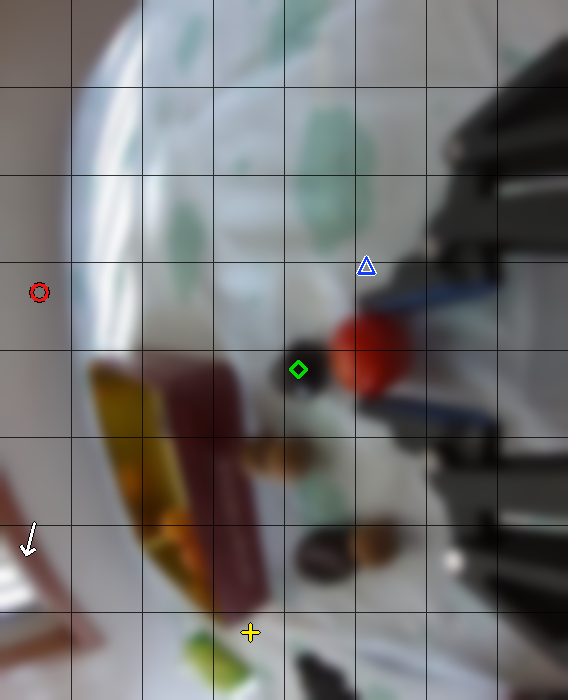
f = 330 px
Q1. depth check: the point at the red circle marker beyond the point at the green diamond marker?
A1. yep

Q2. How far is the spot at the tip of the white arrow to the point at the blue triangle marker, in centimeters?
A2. 86.8 centimeters

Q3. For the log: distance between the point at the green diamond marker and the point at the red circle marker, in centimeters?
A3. 60.8 centimeters

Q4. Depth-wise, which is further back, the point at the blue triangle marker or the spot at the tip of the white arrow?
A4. the spot at the tip of the white arrow

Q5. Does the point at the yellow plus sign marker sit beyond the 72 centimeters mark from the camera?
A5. nope

